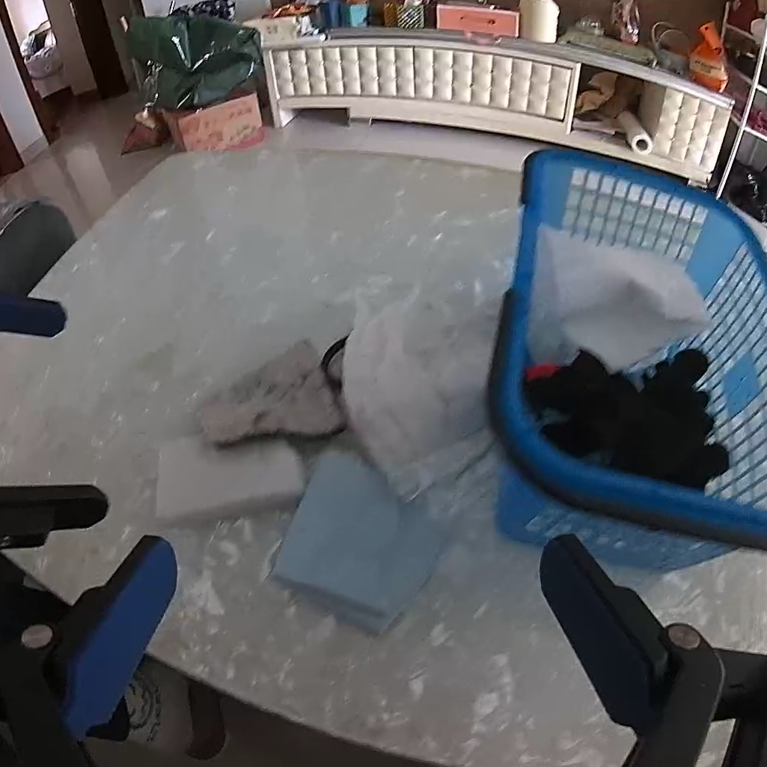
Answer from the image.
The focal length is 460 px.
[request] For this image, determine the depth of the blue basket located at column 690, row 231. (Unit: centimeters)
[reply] ~26.8 centimeters
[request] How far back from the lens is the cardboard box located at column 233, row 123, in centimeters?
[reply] ~143.7 centimeters
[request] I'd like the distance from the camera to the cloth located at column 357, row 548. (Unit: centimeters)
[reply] ~26.2 centimeters
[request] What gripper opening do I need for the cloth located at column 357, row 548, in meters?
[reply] ~0.088 meters
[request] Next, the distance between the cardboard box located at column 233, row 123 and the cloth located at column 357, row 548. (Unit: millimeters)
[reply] ~1712 millimeters
